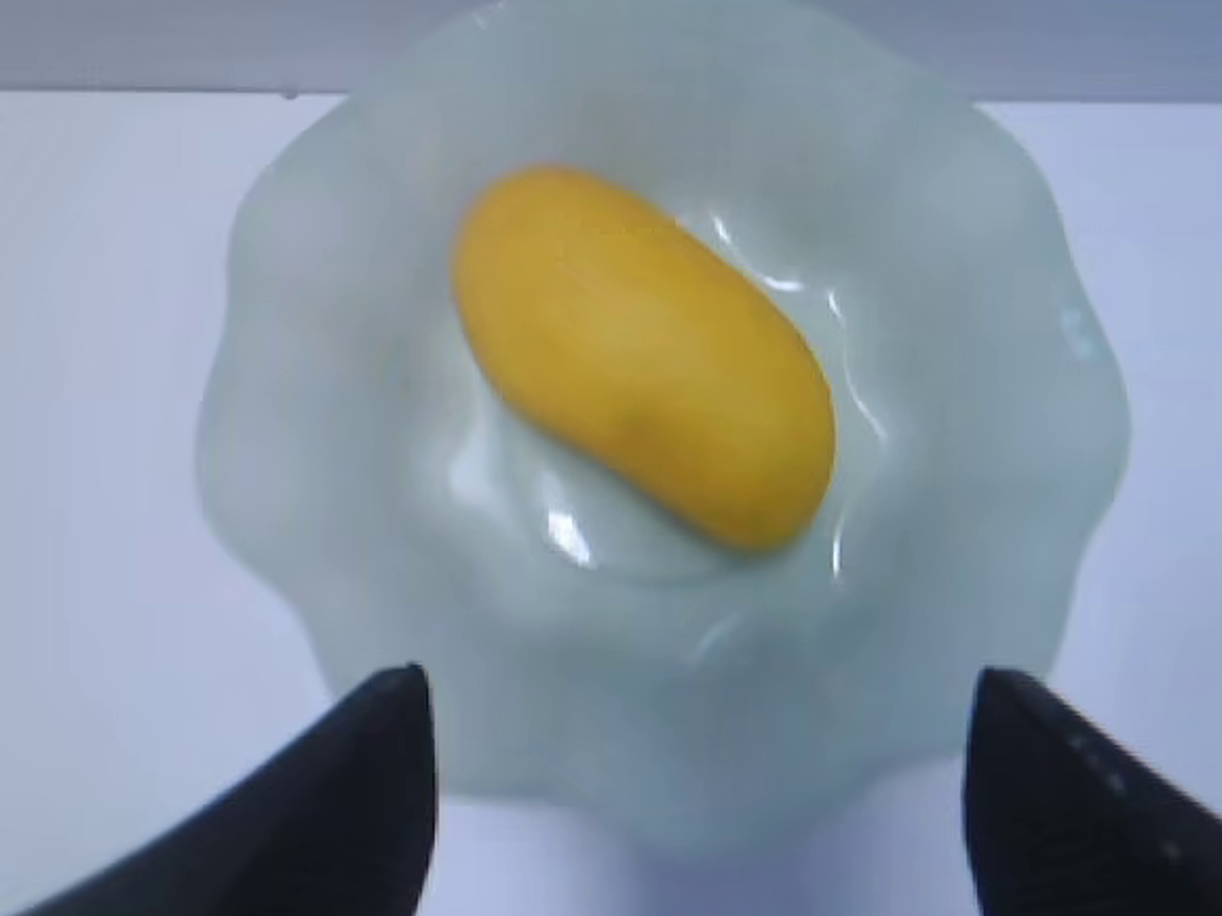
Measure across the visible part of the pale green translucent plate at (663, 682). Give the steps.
Real span ≈ 20.5 cm
Edge pixels: (408, 61), (933, 754)
Span in the image = sqrt((933 - 408)^2 + (754 - 61)^2) = 869 px
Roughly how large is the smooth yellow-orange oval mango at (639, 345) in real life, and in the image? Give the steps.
Real span ≈ 11.0 cm
Edge pixels: (463, 228), (830, 472)
Span in the image = sqrt((830 - 463)^2 + (472 - 228)^2) = 441 px
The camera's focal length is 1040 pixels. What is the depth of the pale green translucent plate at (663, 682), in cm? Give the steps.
Distance from the camera = focal length * real span / span in the image = 1040 * 20.5 / 869 = 24.5 cm
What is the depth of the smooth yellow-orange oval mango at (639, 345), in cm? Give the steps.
Distance from the camera = focal length * real span / span in the image = 1040 * 11.0 / 441 = 25.9 cm
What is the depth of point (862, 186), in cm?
27.9
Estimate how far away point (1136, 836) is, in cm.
8.2
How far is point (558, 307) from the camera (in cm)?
24.0
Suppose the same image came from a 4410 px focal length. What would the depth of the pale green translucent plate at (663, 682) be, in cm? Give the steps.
Distance from the camera = focal length * real span / span in the image = 4410 * 20.5 / 869 = 104.0 cm
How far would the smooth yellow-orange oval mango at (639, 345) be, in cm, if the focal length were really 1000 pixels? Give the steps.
Distance from the camera = focal length * real span / span in the image = 1000 * 11.0 / 441 = 24.9 cm
